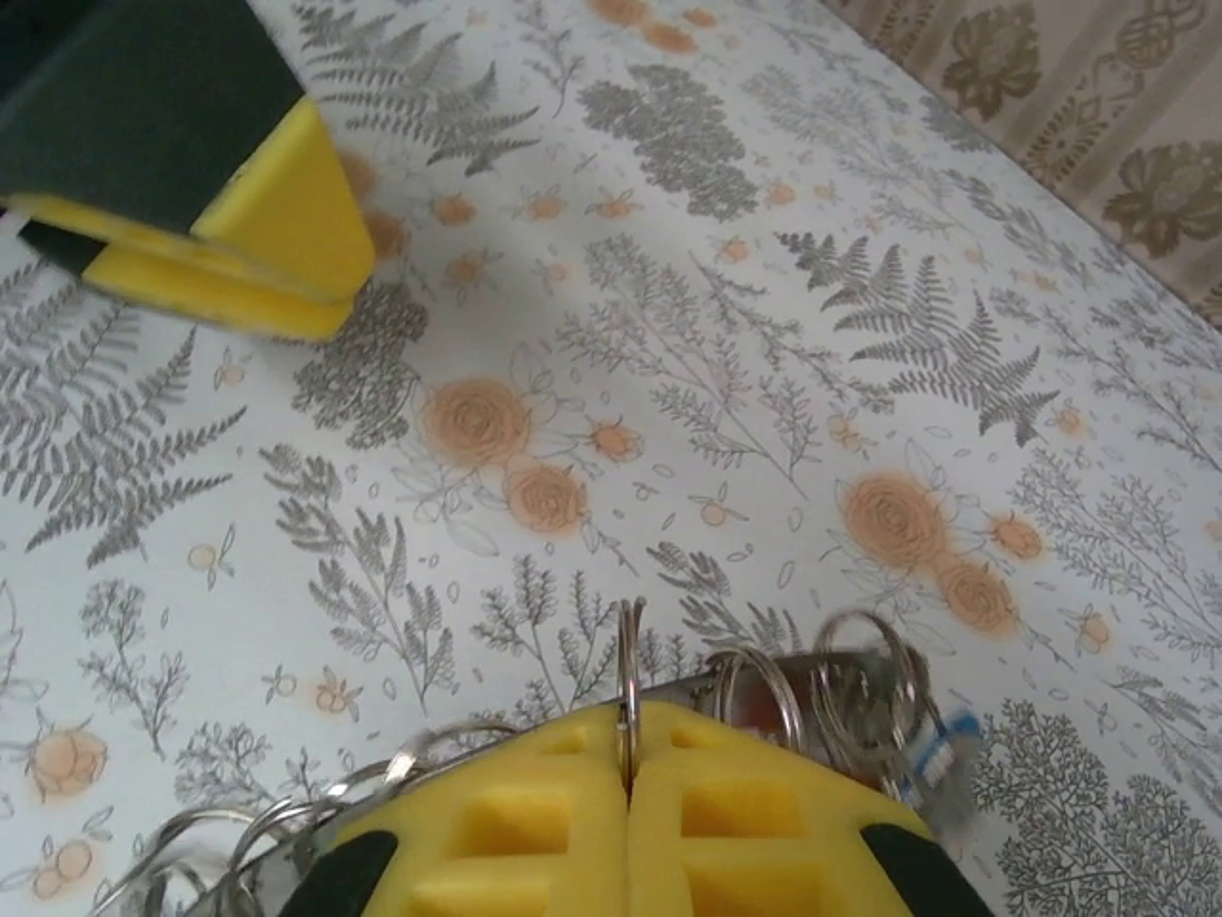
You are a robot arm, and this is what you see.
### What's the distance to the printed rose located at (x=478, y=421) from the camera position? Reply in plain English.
From the lens, the printed rose located at (x=478, y=421) is about 0.289 meters away.

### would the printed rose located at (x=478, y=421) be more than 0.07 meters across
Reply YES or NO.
NO.

